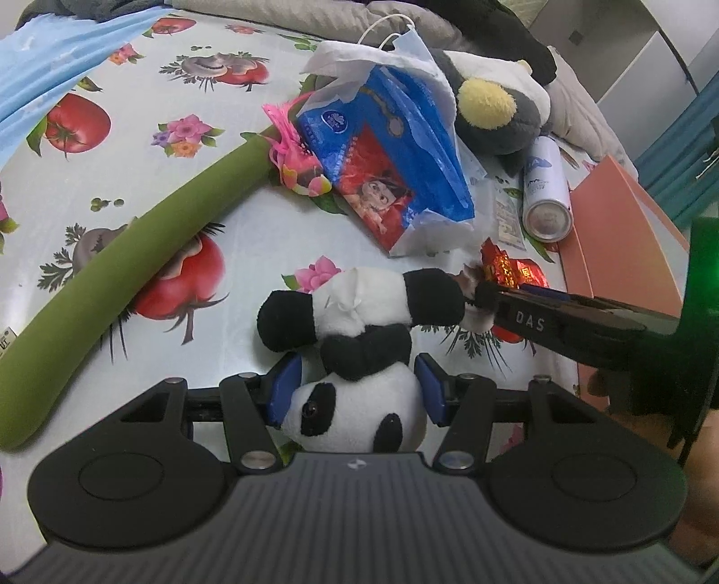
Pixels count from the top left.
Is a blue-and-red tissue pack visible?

yes

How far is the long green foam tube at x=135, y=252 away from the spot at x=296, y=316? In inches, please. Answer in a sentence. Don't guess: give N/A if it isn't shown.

In the real scene, the long green foam tube at x=135, y=252 and the spot at x=296, y=316 are separated by 3.7 inches, point to point.

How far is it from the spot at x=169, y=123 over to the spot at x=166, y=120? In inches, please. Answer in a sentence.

In the real scene, the spot at x=169, y=123 and the spot at x=166, y=120 are separated by 0.2 inches, point to point.

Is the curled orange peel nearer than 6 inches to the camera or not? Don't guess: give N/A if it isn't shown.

N/A

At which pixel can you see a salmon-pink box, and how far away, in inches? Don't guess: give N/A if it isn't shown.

x=630, y=234, 9.6 inches

